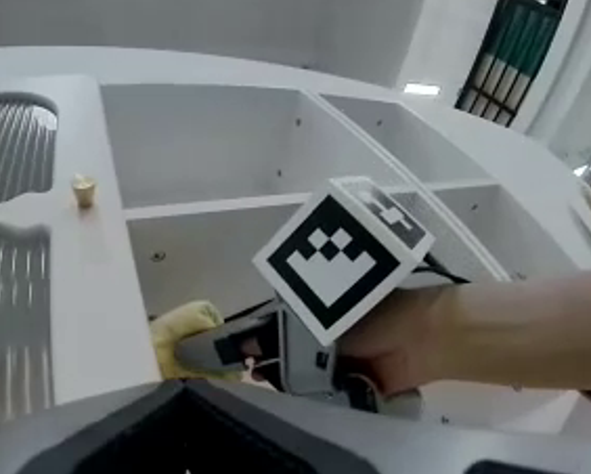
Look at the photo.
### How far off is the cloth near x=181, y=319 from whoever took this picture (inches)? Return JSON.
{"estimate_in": 9.8}

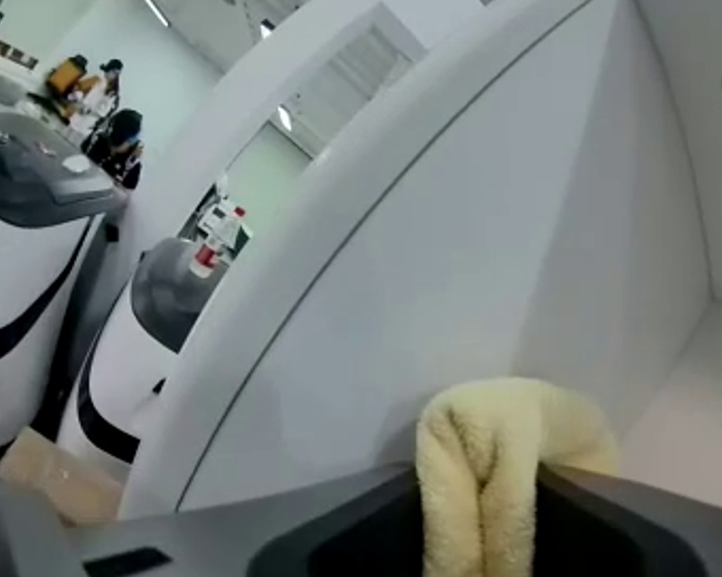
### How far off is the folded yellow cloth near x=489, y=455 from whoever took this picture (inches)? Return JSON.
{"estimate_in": 2.9}

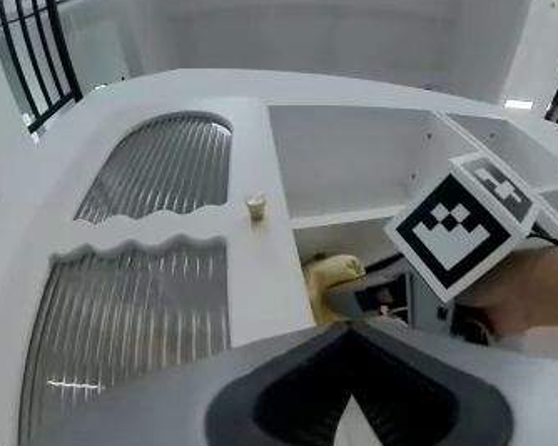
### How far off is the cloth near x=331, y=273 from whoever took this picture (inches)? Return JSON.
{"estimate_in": 9.9}

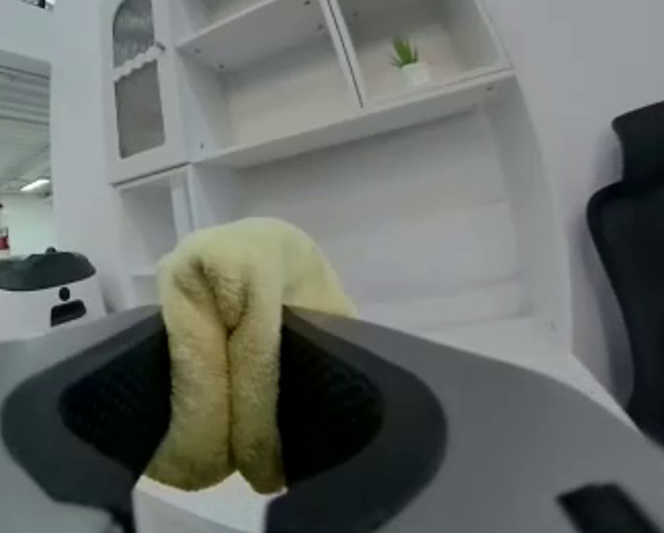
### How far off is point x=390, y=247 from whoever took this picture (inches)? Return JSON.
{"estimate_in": 32.8}

